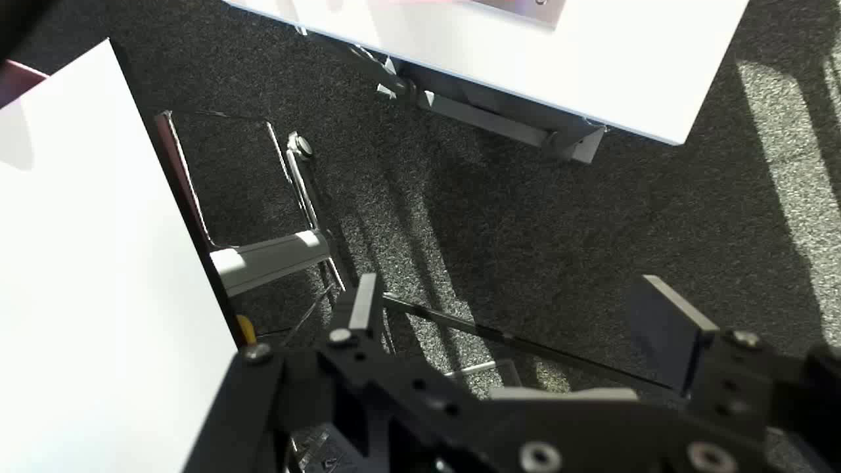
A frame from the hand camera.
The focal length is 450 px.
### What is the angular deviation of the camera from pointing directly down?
14°

